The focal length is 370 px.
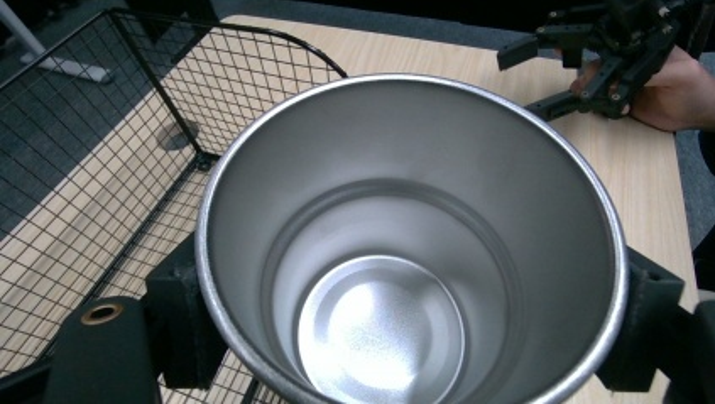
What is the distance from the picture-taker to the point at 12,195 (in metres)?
1.14

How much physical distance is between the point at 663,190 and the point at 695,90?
0.297 ft

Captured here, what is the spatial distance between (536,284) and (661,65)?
0.33m

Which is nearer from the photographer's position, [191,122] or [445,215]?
[445,215]

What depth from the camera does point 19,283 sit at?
13.01 inches

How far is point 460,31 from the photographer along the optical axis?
58.95 inches

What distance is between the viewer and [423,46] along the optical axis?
1.595 feet

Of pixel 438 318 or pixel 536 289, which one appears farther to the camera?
pixel 438 318

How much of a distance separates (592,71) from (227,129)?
0.38 m

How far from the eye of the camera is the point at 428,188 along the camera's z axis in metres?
0.10

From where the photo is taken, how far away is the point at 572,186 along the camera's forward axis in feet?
0.24

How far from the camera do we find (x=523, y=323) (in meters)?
0.08

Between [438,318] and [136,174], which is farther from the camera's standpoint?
[136,174]

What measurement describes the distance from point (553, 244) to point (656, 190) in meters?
0.35

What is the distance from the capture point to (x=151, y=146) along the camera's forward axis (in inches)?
16.67

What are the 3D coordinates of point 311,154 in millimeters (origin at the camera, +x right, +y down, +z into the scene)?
(-11, -11, 87)

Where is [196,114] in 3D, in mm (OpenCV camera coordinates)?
(-196, -108, 447)
